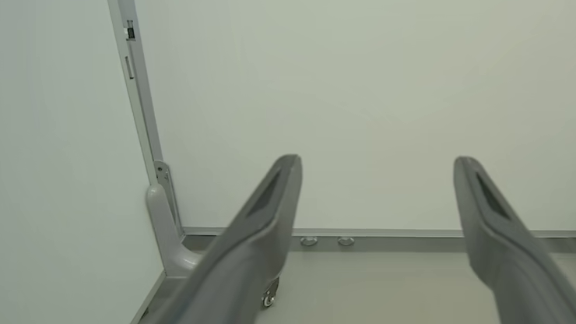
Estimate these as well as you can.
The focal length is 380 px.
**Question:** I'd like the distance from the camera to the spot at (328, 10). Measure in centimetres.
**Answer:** 60.8 cm

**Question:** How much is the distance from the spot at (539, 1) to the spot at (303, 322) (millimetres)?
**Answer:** 683 mm

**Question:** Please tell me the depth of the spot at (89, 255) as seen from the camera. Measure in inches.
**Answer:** 21.2 in

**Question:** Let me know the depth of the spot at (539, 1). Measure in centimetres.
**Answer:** 54.9 cm

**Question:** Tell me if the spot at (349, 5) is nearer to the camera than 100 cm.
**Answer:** yep

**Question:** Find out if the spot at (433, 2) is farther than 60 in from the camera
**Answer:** nope

